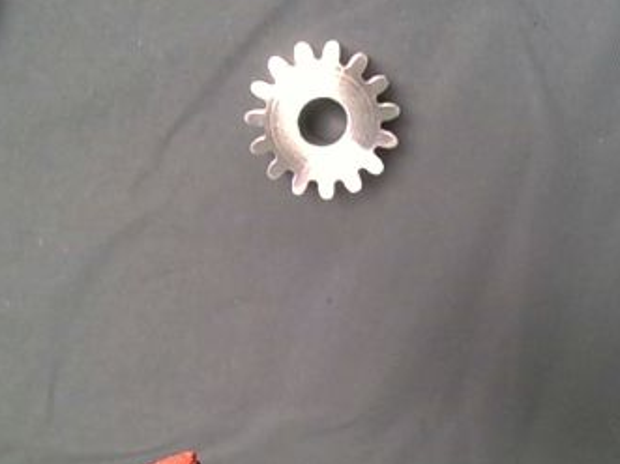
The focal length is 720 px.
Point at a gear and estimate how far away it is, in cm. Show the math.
Location: (310, 79)
Edge pixels: (268, 63), (370, 173)
Apparent size = sqrt((370 - 268)^2 + (173 - 63)^2) = 150 px
Actual size ≈ 5.1 cm
Distance = focal length * actual size / apparent size = 720 * 5.1 / 150 = 24.5 cm
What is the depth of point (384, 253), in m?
0.27
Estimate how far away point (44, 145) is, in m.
0.26
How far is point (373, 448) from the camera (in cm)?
29.6
